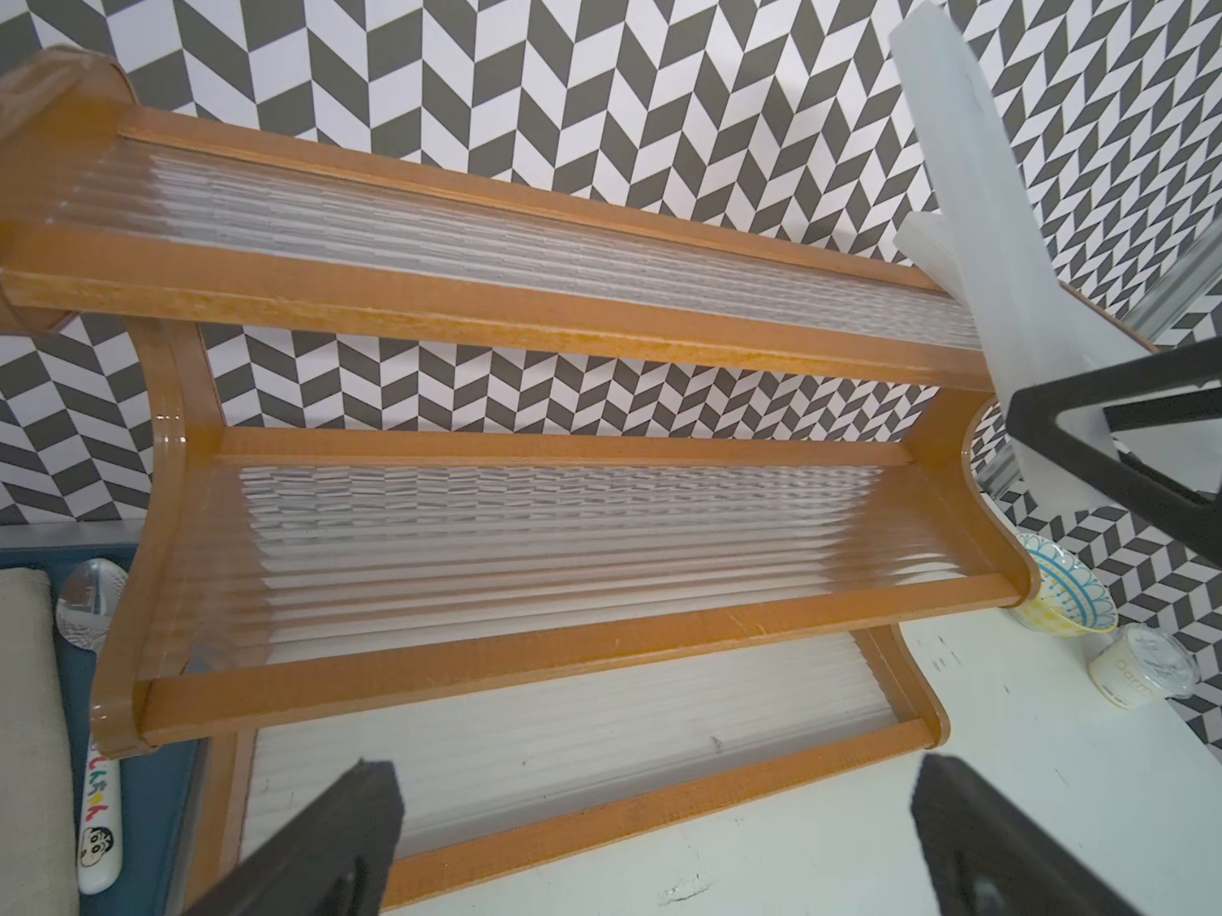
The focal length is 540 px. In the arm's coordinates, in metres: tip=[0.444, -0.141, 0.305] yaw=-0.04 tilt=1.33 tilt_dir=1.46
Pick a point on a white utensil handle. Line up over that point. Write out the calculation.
White utensil handle: pixel (99, 849)
Where the gripper would land: below the picture
Error right in the picture ≈ -0.191 m
Error up in the picture ≈ 0.045 m
Picture right, in the arm's axes = (cos(yaw), sin(yaw)) = (cos(-0.04), sin(-0.04)) = (0.999, -0.040)
Picture up, in the arm's axes = (-sin(yaw), cos(yaw)) = (0.040, 0.999)
Move = error right × picture right + error up × picture up = -0.191 × (0.999, -0.040) + 0.045 × (0.040, 0.999) = (-0.189, 0.053) m
New position = tip + move = (0.444, -0.141) + (-0.189, 0.053) = (0.255, -0.088) m
Length of the move = √((-0.189)² + 0.053²) = 0.196 m
Lined up before the move (within 0.02 m)? 0.196 ≥ 0.02, so no
